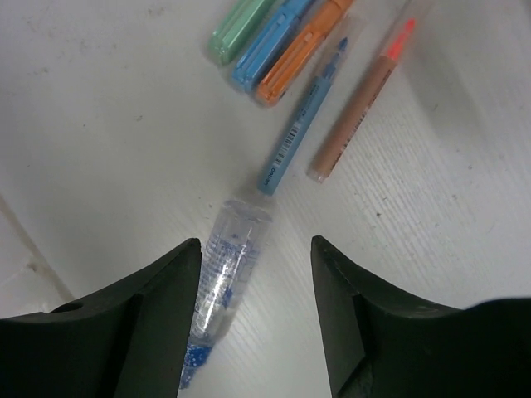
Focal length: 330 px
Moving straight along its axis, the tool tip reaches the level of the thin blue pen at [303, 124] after 76 millimeters.
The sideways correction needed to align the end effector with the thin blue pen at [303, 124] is 27 millimeters to the right.
